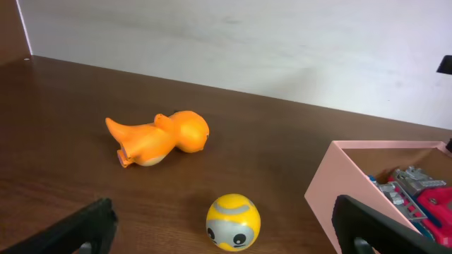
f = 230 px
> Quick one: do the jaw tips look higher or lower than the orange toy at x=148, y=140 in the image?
In the image, the jaw tips appear lower than the orange toy at x=148, y=140.
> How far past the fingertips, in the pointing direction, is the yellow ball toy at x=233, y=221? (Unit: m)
0.090m or so.
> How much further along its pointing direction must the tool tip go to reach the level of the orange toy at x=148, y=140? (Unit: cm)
Still 19.6cm.
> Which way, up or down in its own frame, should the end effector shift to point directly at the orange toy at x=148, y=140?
Move the gripper down.
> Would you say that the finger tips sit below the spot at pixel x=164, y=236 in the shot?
No.
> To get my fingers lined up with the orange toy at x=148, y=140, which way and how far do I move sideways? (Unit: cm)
Looks like 10.4cm to the left.
